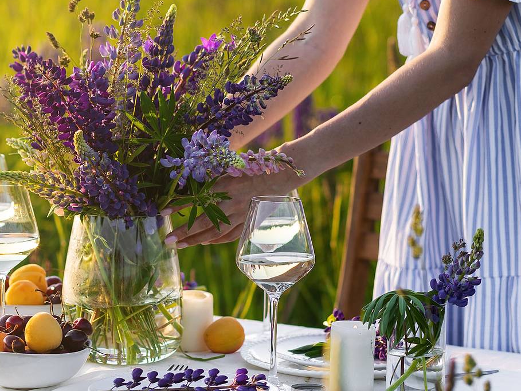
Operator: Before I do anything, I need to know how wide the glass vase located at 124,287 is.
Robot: Edge to edge, the glass vase located at 124,287 spans 0.15 metres.
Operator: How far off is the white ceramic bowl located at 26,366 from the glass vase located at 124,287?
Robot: In the real scene, the glass vase located at 124,287 and the white ceramic bowl located at 26,366 are separated by 0.17 metres, point to point.
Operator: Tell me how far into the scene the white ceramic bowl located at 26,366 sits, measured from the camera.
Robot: The camera is separated from the white ceramic bowl located at 26,366 by 1.55 metres.
